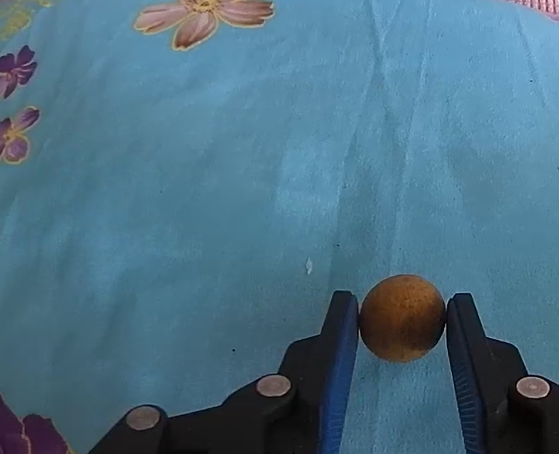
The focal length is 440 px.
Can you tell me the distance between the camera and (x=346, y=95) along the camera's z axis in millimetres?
196

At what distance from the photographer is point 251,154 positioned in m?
0.184

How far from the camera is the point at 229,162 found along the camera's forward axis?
0.602ft

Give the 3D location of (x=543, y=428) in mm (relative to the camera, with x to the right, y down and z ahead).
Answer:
(42, 36, 58)

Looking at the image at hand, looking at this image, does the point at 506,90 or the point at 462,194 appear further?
the point at 506,90

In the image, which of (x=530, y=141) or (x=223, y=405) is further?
(x=530, y=141)

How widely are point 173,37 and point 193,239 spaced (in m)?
0.132

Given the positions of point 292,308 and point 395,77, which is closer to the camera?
point 292,308

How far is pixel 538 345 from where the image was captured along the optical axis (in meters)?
0.130

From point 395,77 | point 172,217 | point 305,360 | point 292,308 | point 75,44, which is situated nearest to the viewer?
point 305,360

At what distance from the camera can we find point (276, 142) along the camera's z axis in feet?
0.610

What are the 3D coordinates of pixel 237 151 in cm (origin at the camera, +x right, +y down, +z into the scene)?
(-1.9, -3.2, 18.6)

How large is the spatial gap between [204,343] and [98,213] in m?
0.075

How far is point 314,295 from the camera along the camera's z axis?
152mm

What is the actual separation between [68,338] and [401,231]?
0.137m

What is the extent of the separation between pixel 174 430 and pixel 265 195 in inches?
4.36

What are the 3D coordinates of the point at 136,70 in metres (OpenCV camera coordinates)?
(-0.083, -0.082, 0.220)

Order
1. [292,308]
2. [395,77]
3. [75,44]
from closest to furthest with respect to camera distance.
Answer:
[292,308], [395,77], [75,44]

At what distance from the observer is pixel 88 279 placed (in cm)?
16.3

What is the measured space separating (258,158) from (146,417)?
0.127 meters

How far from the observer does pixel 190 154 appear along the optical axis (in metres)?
0.188

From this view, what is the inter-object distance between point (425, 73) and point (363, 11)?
0.063 meters

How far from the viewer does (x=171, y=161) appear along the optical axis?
187mm
